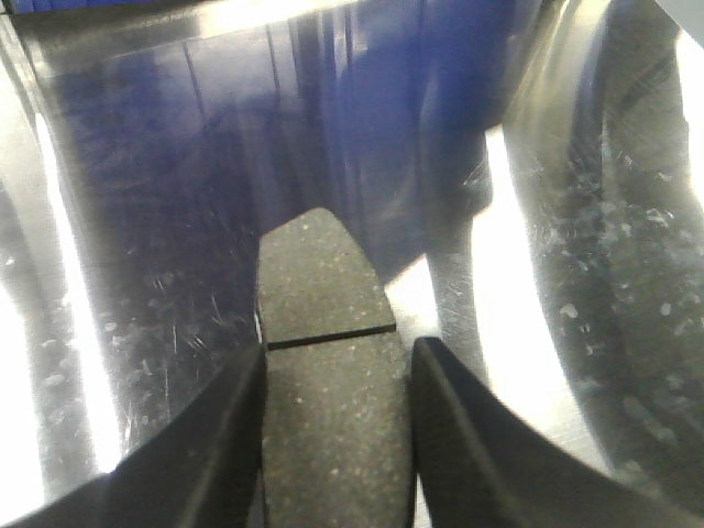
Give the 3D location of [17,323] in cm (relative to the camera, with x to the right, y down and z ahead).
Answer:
(-17.9, 4.7, 30.6)

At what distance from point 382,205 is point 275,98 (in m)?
0.128

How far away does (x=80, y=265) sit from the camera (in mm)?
328

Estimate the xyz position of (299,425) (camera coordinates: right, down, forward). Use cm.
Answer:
(-0.8, 4.0, 11.7)

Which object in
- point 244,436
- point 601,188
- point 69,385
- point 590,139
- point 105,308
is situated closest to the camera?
point 244,436

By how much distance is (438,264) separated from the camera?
1.168 ft

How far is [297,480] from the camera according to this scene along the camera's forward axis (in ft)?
0.357

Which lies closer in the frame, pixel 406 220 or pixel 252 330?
pixel 252 330

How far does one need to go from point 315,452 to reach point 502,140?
364mm

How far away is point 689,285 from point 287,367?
34.1 centimetres

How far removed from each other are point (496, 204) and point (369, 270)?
26.0cm

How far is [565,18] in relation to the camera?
542 millimetres

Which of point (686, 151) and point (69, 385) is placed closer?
point (69, 385)

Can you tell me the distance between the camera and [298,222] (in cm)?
17.1

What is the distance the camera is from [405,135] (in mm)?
421

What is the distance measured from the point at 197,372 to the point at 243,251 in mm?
82

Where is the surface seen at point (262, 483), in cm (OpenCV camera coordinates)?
(-1.6, 5.0, 11.2)

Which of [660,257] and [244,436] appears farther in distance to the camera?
[660,257]

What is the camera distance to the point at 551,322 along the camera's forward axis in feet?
1.113

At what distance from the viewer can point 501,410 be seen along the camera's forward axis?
0.288 feet

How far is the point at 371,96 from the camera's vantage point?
0.443 metres

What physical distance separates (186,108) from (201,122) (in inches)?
0.76

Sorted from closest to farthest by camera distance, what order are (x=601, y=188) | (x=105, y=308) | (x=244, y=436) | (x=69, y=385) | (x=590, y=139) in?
(x=244, y=436) < (x=69, y=385) < (x=105, y=308) < (x=601, y=188) < (x=590, y=139)
